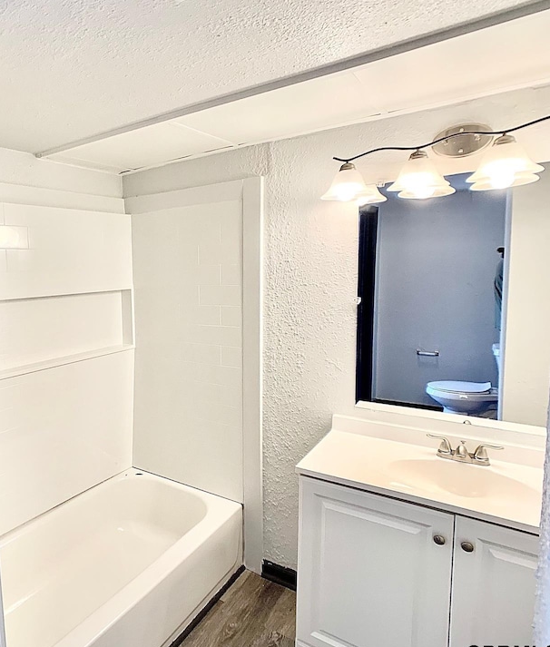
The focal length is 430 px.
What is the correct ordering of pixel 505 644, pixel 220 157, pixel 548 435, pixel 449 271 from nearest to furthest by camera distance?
pixel 548 435
pixel 505 644
pixel 449 271
pixel 220 157

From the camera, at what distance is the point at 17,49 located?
1.15 metres

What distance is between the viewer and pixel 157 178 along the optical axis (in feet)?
8.00

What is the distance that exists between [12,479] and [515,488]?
2.17 meters

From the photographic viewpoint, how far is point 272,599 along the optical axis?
211 cm

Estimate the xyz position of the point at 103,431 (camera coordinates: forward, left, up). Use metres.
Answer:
(2.48, 0.99, -0.62)

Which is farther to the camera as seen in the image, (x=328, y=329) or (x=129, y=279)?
(x=129, y=279)

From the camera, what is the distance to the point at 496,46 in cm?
117

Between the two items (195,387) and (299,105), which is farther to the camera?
(195,387)

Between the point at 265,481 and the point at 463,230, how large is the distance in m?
1.51

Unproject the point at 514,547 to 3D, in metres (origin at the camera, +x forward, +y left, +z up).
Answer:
(1.28, -0.71, -0.67)

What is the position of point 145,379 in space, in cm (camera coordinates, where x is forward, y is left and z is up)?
(259, 78, -34)

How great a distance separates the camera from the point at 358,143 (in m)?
1.82

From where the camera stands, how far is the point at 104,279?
2.41 m

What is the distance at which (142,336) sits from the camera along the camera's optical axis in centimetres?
258

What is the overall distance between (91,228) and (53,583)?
1.79 metres

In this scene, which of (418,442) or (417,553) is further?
(418,442)

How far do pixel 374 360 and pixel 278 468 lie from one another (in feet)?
2.47

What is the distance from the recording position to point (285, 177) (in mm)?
2009

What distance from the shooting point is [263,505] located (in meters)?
2.23

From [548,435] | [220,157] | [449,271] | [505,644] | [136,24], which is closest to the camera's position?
[548,435]

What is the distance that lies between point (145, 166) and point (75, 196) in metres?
0.41

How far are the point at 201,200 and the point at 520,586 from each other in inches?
81.1
